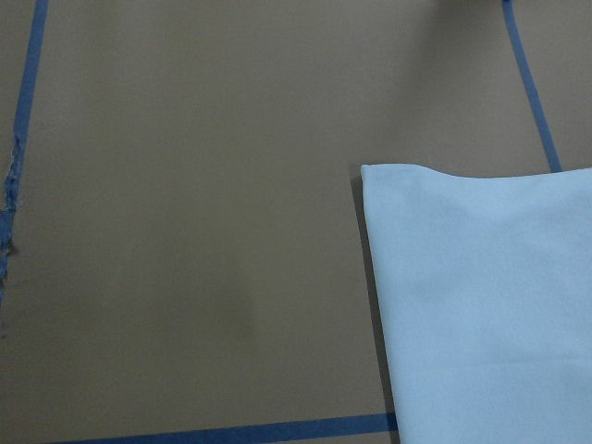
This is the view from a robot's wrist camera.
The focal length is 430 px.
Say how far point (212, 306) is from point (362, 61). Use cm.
22.9 cm
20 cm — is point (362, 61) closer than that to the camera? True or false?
false
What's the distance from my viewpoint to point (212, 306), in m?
0.272 m
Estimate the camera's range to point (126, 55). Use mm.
330 mm
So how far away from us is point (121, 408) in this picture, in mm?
247 mm
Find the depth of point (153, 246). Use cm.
28.1 cm
